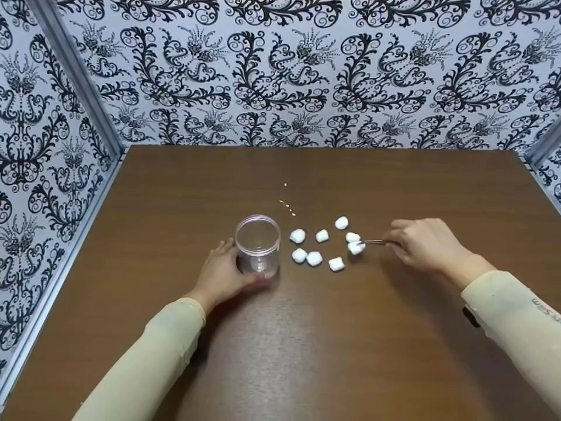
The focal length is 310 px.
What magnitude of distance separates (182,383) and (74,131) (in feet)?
2.06

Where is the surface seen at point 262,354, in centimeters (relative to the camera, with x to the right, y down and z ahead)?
(-3.1, 24.9, 53.0)

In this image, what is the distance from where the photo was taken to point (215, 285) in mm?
516

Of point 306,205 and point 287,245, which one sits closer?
point 287,245

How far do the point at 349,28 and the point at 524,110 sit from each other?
514 millimetres

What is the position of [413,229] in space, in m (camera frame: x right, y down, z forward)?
(0.222, 0.032, 0.517)

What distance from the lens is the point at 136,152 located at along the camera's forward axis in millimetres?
870

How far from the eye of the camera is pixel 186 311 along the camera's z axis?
1.505 ft

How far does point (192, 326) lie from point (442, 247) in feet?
1.34

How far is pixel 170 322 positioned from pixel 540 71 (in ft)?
3.00

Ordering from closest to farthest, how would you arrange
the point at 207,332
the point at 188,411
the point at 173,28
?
the point at 188,411 → the point at 207,332 → the point at 173,28

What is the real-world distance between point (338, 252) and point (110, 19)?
682 mm

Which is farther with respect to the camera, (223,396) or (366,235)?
(366,235)

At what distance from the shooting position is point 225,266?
0.55 metres

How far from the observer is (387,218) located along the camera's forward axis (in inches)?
28.97

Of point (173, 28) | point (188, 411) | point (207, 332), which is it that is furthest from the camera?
point (173, 28)

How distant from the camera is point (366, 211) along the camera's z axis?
748 mm

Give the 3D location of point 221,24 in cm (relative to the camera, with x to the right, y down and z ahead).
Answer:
(-11.9, -37.7, 61.2)

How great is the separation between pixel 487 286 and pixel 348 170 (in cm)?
47.9

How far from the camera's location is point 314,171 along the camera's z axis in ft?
2.78

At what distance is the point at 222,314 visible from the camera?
570 millimetres

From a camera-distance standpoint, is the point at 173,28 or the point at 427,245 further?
the point at 173,28

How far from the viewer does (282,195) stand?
770mm
